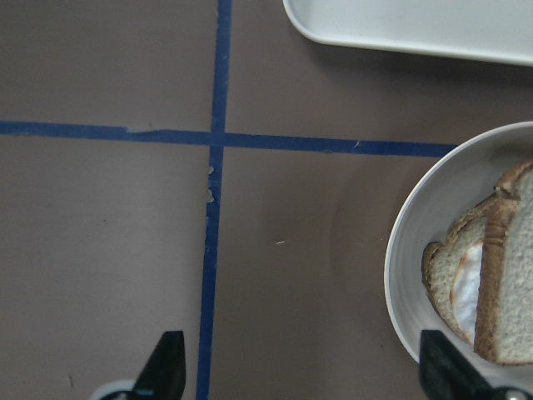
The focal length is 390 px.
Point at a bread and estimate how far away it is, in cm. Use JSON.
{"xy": [504, 324], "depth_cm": 24.3}
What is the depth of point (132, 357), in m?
0.293
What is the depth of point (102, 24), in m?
0.259
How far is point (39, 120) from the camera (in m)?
0.266
